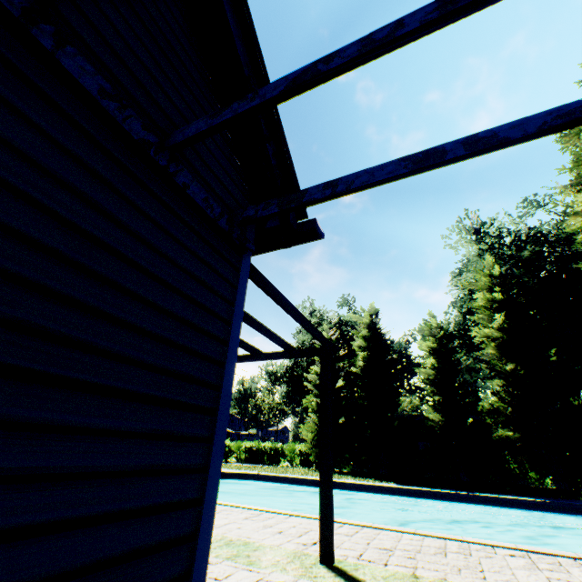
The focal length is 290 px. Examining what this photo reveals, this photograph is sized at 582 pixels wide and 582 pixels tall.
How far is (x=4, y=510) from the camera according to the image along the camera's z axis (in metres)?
1.00

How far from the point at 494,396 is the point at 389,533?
2148 centimetres

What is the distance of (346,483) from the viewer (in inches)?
597

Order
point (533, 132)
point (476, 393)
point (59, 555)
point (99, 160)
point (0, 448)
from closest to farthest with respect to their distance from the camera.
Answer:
point (0, 448) < point (59, 555) < point (99, 160) < point (533, 132) < point (476, 393)

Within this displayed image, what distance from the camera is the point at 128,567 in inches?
52.5

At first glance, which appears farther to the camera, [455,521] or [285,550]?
[455,521]

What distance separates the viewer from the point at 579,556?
15.6 feet

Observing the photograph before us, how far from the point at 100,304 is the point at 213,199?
4.33 ft

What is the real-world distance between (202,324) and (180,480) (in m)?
0.93

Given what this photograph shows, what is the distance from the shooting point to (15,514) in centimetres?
102

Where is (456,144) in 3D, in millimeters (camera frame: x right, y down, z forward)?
(1098, -972, 1926)

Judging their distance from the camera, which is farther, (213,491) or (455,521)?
(455,521)

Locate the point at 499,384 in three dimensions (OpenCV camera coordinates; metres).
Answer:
(15.29, 6.83, 21.31)

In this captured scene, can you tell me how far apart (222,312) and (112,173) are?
115cm

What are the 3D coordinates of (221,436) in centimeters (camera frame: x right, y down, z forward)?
(-48, 100, 201)

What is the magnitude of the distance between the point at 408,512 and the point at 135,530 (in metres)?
16.5

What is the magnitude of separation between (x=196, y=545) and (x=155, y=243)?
1.79 meters

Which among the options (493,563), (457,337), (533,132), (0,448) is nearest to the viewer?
(0,448)

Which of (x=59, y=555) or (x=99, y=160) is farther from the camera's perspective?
(x=99, y=160)

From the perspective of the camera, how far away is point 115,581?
1.27 metres

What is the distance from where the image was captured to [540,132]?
1716 mm

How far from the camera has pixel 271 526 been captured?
18.5 feet

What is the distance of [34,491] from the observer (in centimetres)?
108
